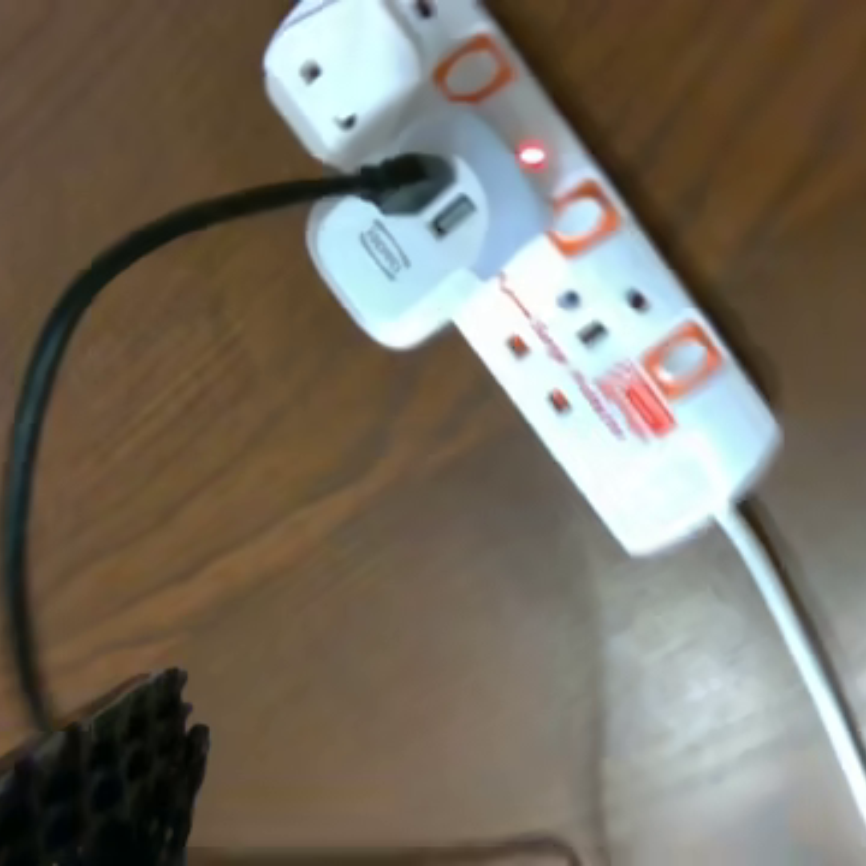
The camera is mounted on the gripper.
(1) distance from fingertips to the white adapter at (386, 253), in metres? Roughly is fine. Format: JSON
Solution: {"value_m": 0.15}
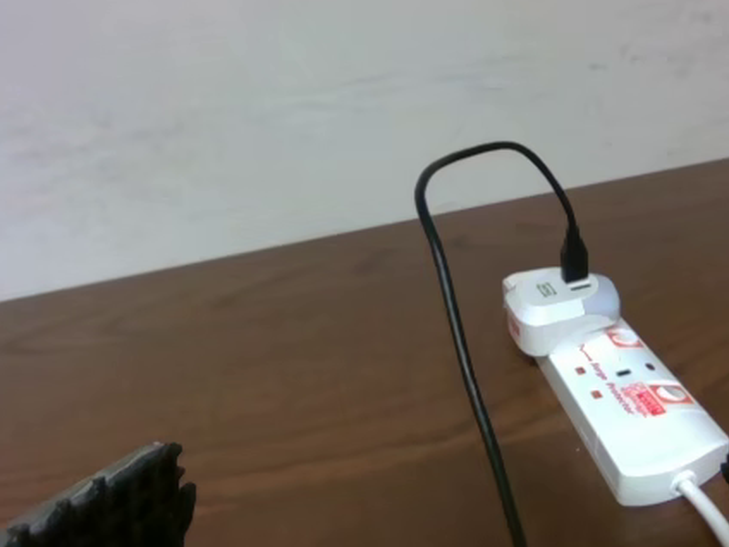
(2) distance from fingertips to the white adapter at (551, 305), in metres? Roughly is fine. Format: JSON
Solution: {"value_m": 0.26}
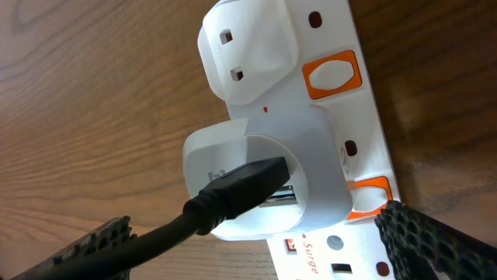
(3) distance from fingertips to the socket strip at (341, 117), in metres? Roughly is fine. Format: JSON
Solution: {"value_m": 0.06}
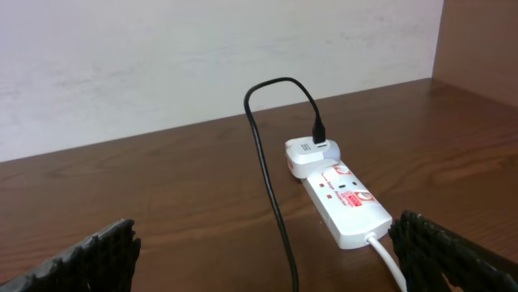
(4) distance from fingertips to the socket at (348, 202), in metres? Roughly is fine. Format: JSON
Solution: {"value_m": 0.24}
